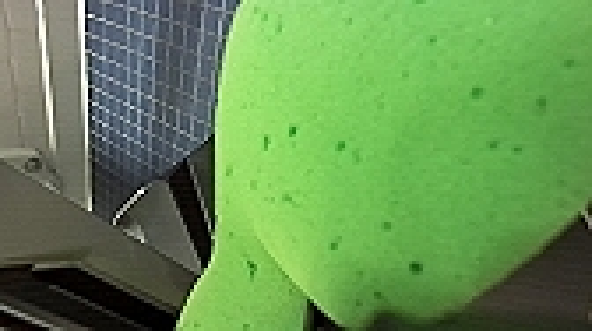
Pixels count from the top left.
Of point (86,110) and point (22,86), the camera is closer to point (22,86).
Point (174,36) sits 755 mm from the camera.
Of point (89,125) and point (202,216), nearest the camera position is point (202,216).
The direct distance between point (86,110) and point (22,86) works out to 177 mm.
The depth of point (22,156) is 918 mm.
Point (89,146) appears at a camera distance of 1090 mm.
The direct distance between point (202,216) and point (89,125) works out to 824 mm.
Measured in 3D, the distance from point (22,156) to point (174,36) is 614 mm.
